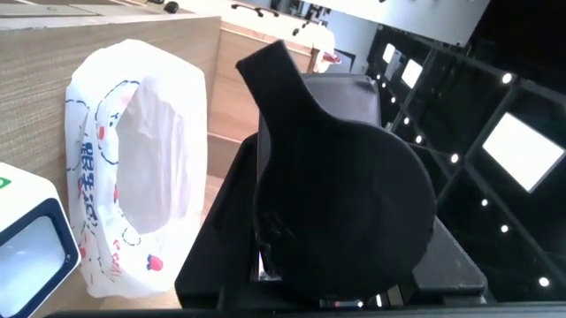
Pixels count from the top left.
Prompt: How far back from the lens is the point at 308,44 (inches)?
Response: Approximately 30.1 inches.

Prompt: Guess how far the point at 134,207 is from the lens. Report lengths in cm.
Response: Approximately 40.1 centimeters.

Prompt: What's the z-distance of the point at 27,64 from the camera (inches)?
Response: Approximately 10.1 inches.

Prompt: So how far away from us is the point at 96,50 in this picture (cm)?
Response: Approximately 33.1 centimeters.

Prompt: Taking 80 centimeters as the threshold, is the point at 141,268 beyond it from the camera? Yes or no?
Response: No.

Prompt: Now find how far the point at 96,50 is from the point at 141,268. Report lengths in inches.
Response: Approximately 10.9 inches.

